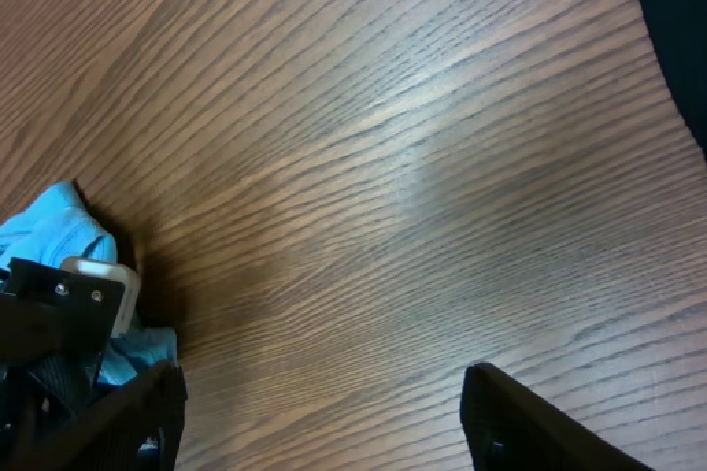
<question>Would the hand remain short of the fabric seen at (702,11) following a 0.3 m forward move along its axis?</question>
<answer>No</answer>
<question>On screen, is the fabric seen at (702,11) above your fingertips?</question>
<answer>Yes.</answer>
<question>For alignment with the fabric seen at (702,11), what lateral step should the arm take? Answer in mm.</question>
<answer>I'd say 164 mm right.</answer>
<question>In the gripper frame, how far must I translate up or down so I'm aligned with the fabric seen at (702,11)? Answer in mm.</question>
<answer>The gripper should go 75 mm up.</answer>
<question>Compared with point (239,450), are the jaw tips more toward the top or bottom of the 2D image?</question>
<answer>The jaw tips are closer to the top edge than point (239,450).</answer>
